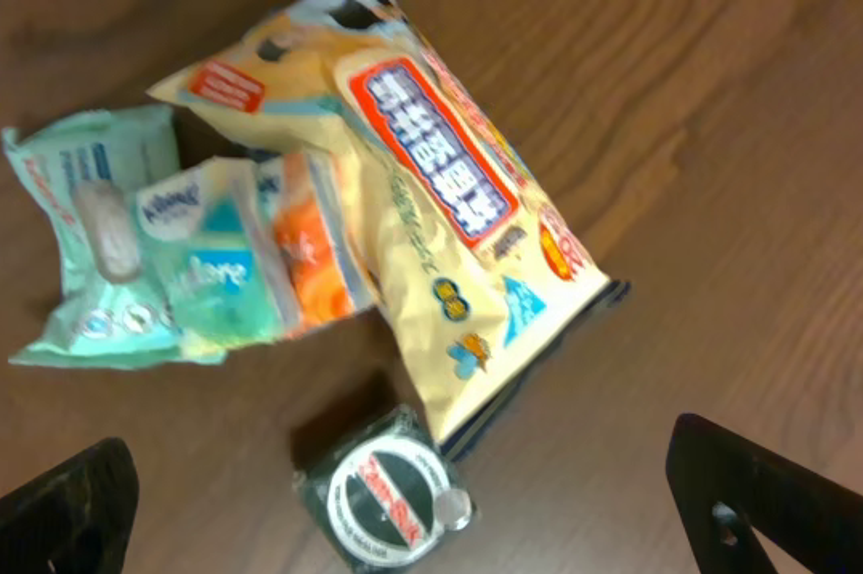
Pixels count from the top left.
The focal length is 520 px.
If a laser pointer's dot moved from the green packet at column 101, row 153 to the small dark packet at column 384, row 496 on a screen displaying this picture, would it travel right or left? right
Along the camera's left-right direction, which way would the teal packet at column 212, row 255 have to move to get closer to the small dark packet at column 384, row 496: left or right? right
Which side edge, left or right, would the teal packet at column 212, row 255 leave the frame through if it took the shortest horizontal path out? left
Ranking the objects by how close they appear to the image's bottom edge, closest first, does the teal packet at column 212, row 255 rank above the small dark packet at column 384, row 496? no
